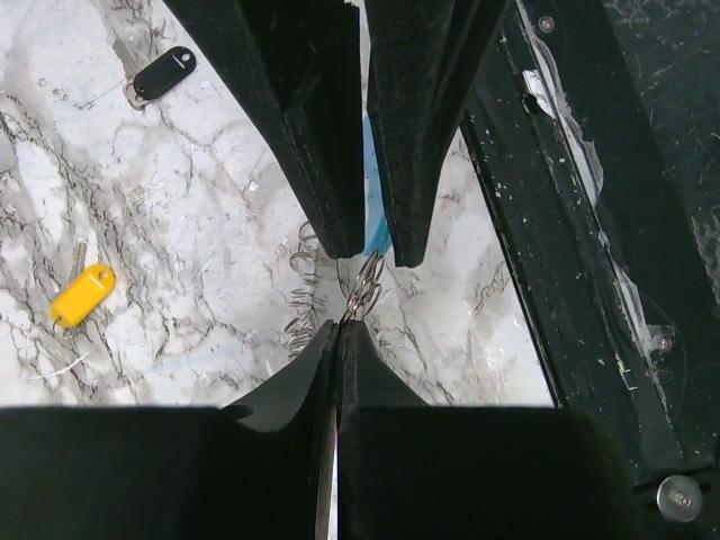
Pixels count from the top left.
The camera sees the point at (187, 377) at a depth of 29.1 centimeters.
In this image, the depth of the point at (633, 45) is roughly 31.8 centimeters.
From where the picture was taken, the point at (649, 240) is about 30.5 centimeters away.
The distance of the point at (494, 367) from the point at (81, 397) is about 27.5 centimeters.
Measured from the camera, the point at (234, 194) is 30.3 centimeters away.
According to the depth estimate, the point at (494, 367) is 29.7 centimeters from the camera.
